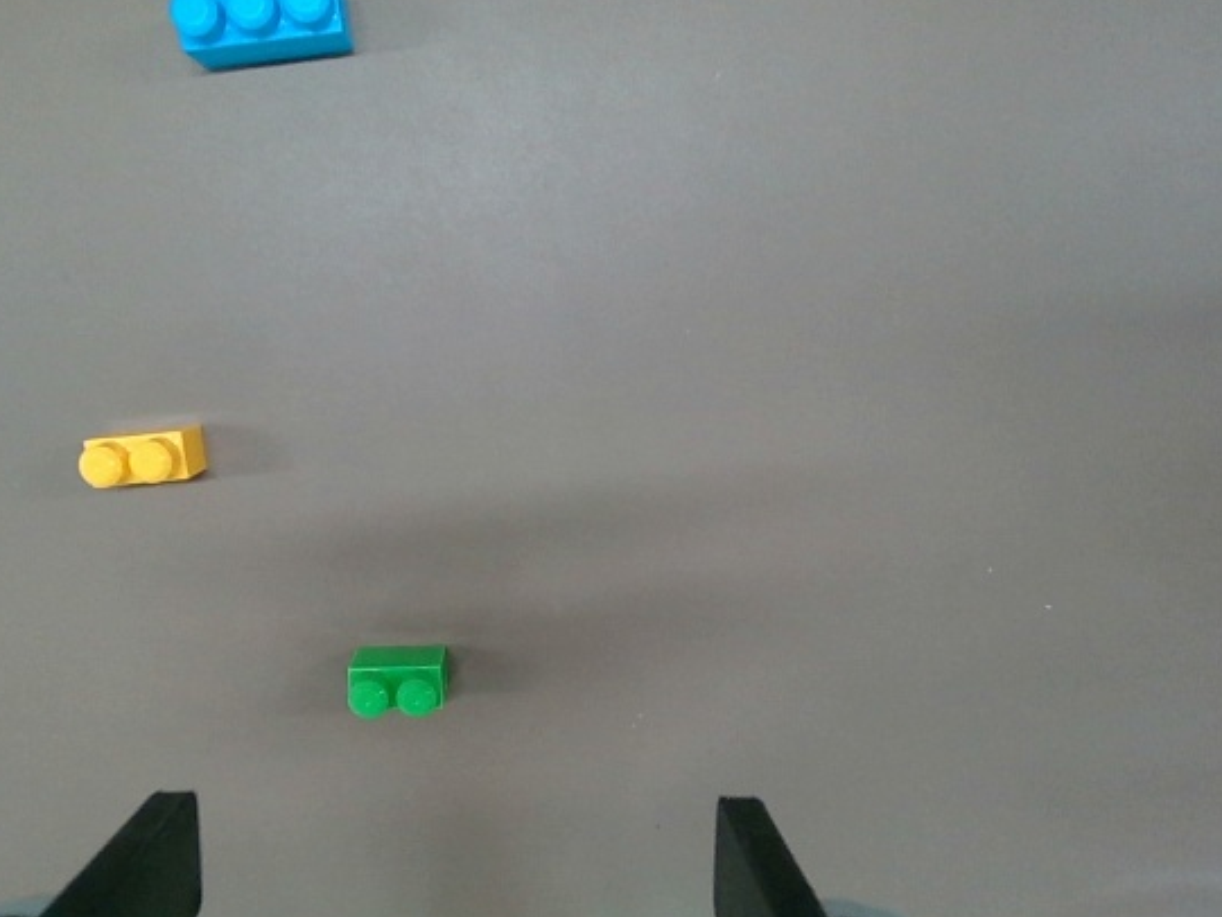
[request] Starting above the green brick at 398,680, does the gripper need to move right in the image to reach the yellow block at 143,459? Return JSON.
[reply] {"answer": "no"}
[request] Pulling the yellow block at 143,459 to centre it in the picture: is the leading edge its left or right side? Return JSON.
[reply] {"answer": "right"}
